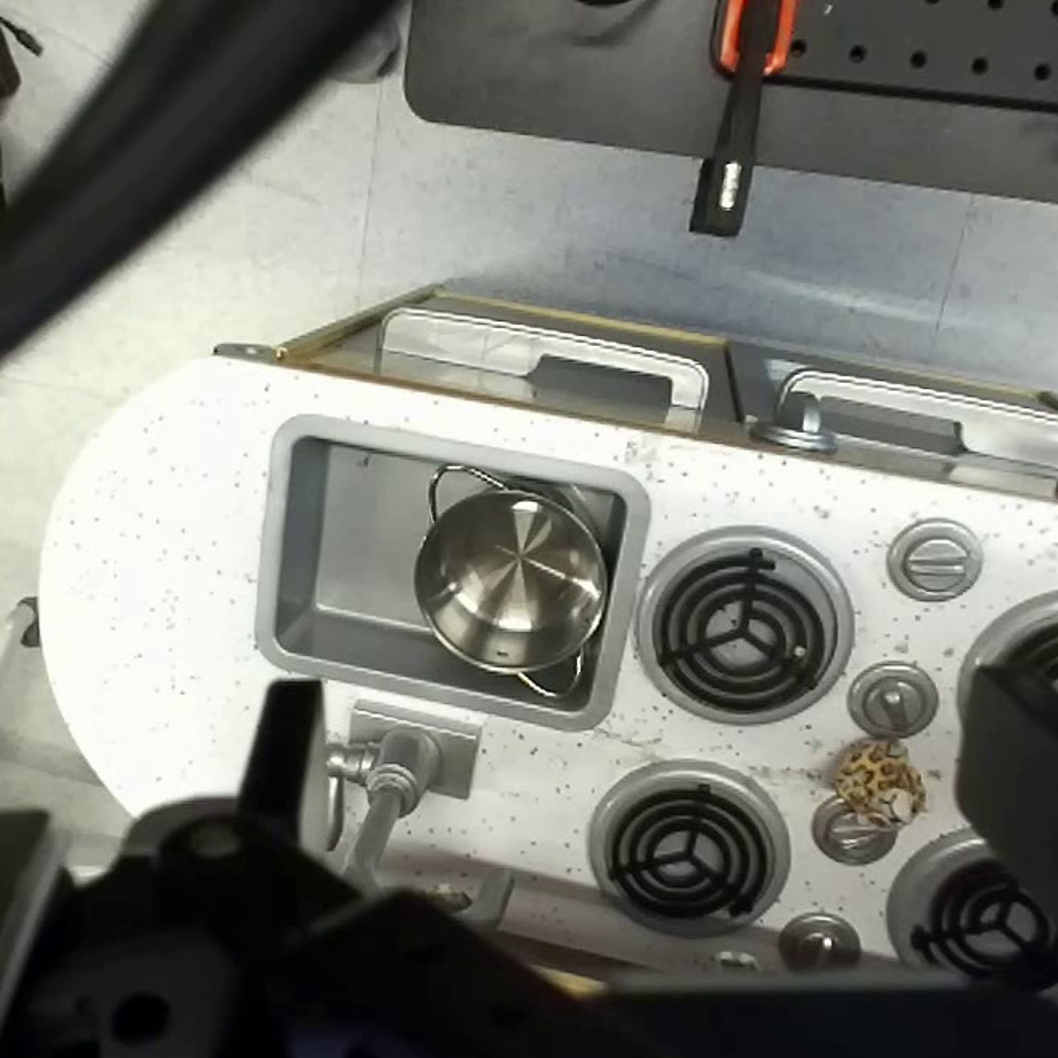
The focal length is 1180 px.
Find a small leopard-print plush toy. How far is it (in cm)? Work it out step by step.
Pixel: (883, 798)
Edge pixels: (855, 745), (902, 824)
Size in pixels = sqrt((902 - 855)**2 + (824 - 745)**2) = 92 px
Physical size ~ 5.8 cm
Distance from the camera = focal length * physical size / size in pixels = 1180 * 5.8 / 92 = 74.4 cm
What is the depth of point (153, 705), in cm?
88.4
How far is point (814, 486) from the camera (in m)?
0.722
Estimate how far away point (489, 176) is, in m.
1.266
